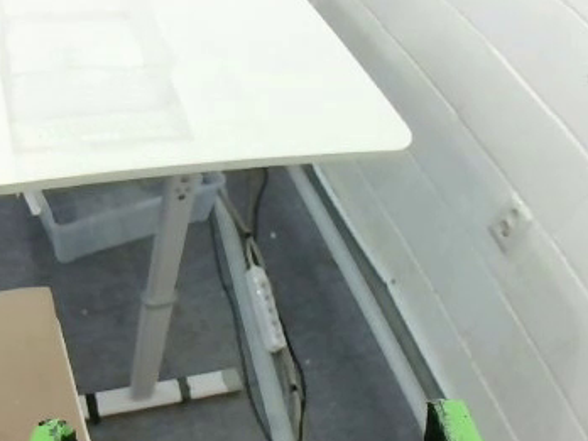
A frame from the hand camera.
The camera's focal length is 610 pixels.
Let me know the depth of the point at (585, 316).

1.15 m

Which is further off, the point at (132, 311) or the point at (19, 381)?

the point at (132, 311)

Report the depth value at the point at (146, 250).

1.74 m

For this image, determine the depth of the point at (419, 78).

1.54 m

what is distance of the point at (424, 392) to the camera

1.60 m

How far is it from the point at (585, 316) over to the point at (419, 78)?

0.73 m

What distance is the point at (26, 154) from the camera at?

0.65 m

